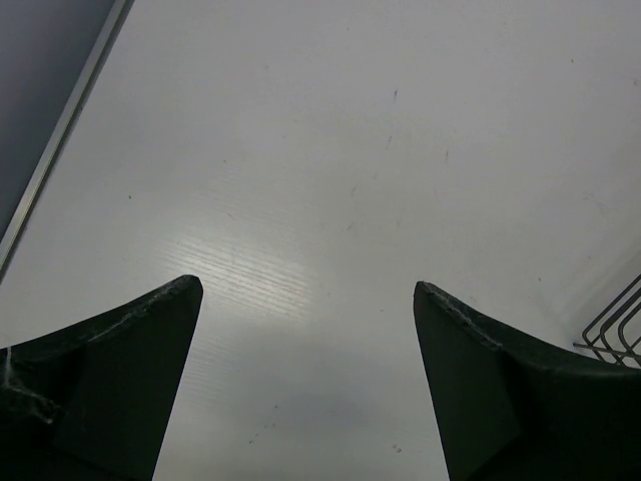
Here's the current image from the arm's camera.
[request] What is the distance between the camera and the spot at (269, 410), in millimeters? A rough figure will do. Leave out the unit.
[reply] 347
[request] Find the depth of the spot at (211, 213). Measure in millimeters. A rough figure will do. Leave out the unit.
[reply] 374
[request] The spot at (338, 189) is how far from the camera, in millimeters? A rough figure will do. Leave out the unit.
[reply] 391
[request] Estimate depth: the spot at (308, 410). Measure in millimeters. A rough figure will do. Leave out the unit.
[reply] 350
[request] Depth to the spot at (326, 213), please. Measure in millimeters. A rough figure will do. Leave out the unit.
[reply] 385
[request] Depth of the spot at (117, 96) from the viewer, in millimeters? A rough figure will do. Leave out the unit.
[reply] 386
